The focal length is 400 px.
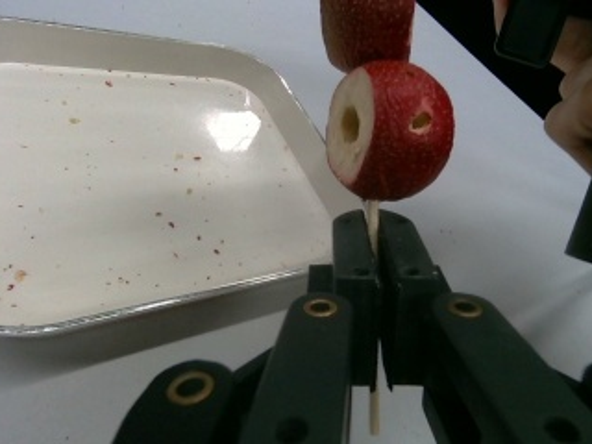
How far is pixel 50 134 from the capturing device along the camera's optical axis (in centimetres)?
16.8

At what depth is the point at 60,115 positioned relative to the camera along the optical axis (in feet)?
0.58

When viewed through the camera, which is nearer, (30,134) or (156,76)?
(30,134)

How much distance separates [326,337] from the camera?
0.06 m

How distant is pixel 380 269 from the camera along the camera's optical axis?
0.284 ft

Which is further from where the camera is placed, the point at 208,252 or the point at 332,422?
the point at 208,252

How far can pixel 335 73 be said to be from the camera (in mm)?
304

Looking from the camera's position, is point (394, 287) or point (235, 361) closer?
point (394, 287)

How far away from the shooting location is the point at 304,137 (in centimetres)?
21.0

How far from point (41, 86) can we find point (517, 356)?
208mm

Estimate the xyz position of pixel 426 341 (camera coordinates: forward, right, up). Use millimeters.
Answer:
(71, 24, -22)

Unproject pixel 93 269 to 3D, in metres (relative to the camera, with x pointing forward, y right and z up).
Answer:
(0.137, -0.066, -0.016)

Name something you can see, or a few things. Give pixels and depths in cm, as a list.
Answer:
- white tray (111, 185): 16.1 cm
- thin stick (372, 221): 9.1 cm

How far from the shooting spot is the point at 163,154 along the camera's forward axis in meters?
0.18

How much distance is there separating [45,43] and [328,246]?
0.16 metres

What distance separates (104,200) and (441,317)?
0.13m

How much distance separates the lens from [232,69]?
23.5cm
